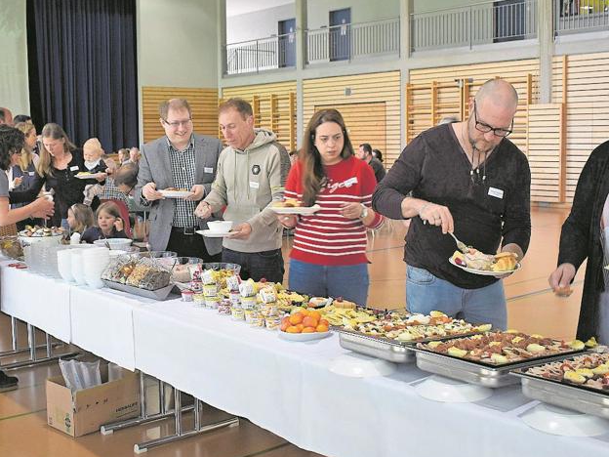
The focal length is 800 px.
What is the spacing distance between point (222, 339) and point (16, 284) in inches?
77.5

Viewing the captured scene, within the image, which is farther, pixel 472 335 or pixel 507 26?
pixel 507 26

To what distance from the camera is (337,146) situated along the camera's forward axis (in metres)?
3.30

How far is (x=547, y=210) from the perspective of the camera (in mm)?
15540

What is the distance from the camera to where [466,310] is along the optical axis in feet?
9.06

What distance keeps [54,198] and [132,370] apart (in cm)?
277

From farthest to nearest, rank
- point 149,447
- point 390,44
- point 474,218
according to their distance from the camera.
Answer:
point 390,44 → point 149,447 → point 474,218

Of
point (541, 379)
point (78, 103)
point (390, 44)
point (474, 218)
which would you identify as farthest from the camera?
point (390, 44)

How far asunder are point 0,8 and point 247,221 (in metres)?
14.8

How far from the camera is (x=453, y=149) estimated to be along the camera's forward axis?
8.92 ft

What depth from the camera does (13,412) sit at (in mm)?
3894

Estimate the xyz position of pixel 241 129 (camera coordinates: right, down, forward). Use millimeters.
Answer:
(-288, -453, 3646)

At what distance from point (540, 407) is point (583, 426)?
131 millimetres

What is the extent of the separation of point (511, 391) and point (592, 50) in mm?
13735

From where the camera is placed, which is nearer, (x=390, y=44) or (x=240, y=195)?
(x=240, y=195)

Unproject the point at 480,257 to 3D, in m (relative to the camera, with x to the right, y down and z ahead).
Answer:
(0.54, 0.09, 2.52)

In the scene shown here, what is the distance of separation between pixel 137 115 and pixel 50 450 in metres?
16.1

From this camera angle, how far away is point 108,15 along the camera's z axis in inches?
715

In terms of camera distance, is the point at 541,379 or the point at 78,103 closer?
the point at 541,379

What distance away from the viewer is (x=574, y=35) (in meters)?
15.0

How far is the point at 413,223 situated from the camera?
2831mm

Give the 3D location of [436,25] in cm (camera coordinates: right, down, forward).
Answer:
(350, -539, 2155)

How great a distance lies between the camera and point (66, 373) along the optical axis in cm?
372
